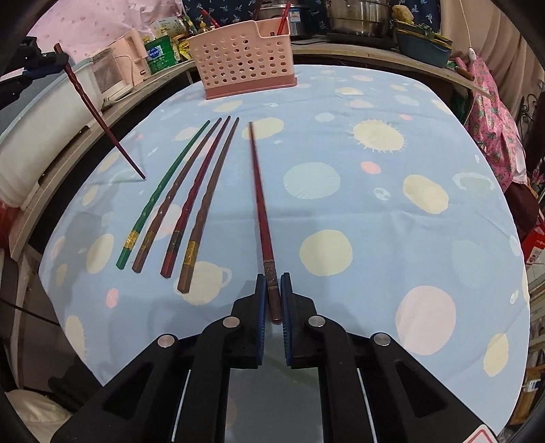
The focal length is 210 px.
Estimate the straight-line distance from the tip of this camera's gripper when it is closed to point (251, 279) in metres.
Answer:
0.017

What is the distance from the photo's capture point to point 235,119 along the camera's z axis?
0.883ft

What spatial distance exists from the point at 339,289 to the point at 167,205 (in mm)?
171

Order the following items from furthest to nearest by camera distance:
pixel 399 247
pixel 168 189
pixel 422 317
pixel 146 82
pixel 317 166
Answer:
pixel 146 82 → pixel 168 189 → pixel 317 166 → pixel 399 247 → pixel 422 317

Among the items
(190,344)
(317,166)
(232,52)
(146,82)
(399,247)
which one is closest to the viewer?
(190,344)

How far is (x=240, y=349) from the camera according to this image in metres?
0.064

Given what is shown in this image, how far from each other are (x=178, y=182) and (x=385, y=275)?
8.16 inches

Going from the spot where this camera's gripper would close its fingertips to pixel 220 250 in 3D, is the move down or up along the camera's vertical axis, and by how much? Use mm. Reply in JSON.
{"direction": "up", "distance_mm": 21}

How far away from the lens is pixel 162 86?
46.0 centimetres

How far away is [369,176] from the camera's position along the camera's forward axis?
169mm

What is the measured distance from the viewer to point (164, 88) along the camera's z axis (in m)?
0.475

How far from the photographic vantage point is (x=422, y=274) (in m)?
0.114

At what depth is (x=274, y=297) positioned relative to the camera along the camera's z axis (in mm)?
118

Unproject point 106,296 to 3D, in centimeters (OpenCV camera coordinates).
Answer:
(-15.7, 6.3, 14.4)

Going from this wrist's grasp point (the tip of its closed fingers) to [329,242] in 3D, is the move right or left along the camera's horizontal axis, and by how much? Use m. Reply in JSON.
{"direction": "right", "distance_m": 0.037}

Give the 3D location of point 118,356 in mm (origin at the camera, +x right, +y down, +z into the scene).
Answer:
(-125, 102, 111)

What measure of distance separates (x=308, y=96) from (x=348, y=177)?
198 mm

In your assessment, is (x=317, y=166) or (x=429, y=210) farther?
(x=317, y=166)

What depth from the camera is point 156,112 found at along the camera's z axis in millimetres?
397

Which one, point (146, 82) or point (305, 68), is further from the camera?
point (146, 82)

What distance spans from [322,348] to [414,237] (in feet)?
0.377

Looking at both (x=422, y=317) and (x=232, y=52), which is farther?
(x=232, y=52)

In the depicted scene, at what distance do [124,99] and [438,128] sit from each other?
2.367 ft

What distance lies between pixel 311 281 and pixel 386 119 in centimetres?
23.3

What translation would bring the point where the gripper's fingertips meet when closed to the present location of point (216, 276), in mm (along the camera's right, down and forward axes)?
(-41, -3, 12)

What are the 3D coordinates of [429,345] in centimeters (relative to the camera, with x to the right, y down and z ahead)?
(9.5, 7.1, 8.8)

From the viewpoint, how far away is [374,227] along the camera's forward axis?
0.140 metres
